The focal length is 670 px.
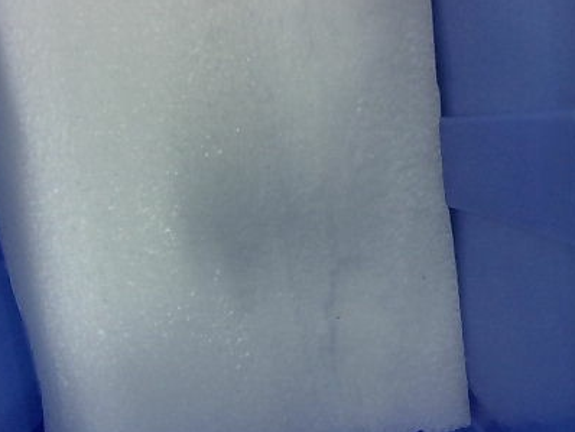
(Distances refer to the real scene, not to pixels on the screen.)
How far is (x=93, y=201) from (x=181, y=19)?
2.90 inches

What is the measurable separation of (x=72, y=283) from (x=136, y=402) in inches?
2.02

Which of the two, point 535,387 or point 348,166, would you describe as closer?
point 535,387

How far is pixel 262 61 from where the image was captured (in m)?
0.242

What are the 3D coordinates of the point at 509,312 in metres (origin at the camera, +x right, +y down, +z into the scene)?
(0.067, 0.029, 0.204)

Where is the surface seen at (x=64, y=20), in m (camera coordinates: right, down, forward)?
(-0.080, -0.070, 0.240)

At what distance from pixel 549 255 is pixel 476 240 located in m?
0.058

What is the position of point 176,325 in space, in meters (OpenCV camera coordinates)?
(-0.042, 0.041, 0.251)

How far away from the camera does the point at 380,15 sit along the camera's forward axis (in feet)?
0.793

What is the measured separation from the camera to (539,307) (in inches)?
7.06

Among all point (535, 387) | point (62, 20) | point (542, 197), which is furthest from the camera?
point (62, 20)

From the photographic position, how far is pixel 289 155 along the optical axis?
0.246 meters

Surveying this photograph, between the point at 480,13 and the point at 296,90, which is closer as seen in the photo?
the point at 480,13

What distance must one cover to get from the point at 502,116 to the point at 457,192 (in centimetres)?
5.2

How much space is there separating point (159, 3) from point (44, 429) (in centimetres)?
17.2

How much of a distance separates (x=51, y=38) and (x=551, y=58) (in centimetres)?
17.1

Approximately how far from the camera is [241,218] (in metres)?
0.248

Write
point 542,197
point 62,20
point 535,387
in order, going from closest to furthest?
point 542,197, point 535,387, point 62,20

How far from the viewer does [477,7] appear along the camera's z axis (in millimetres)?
201

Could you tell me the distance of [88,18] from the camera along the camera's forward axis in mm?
240

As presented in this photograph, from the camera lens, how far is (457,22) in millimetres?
219

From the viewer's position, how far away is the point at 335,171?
24.7 centimetres
